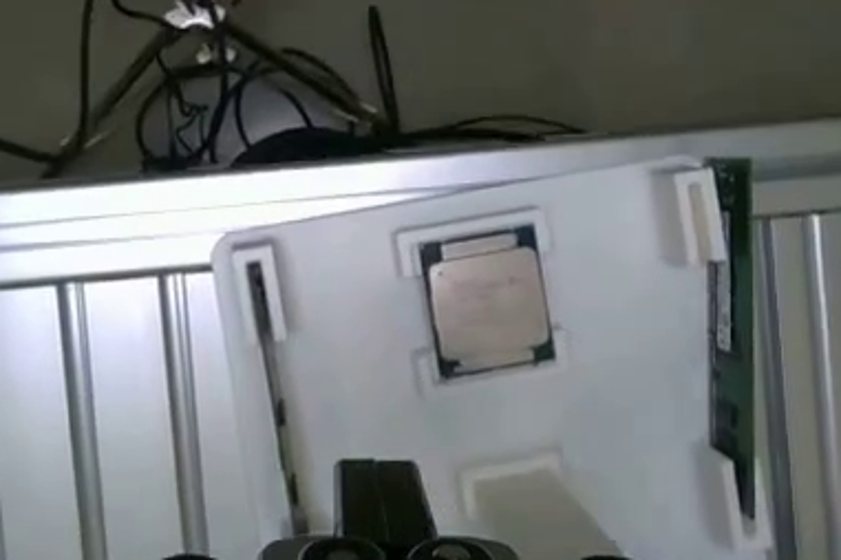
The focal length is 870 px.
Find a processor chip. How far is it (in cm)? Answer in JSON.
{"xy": [484, 285], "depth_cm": 32.3}
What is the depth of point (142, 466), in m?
0.340
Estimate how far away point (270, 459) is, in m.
0.334
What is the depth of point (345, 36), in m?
1.200
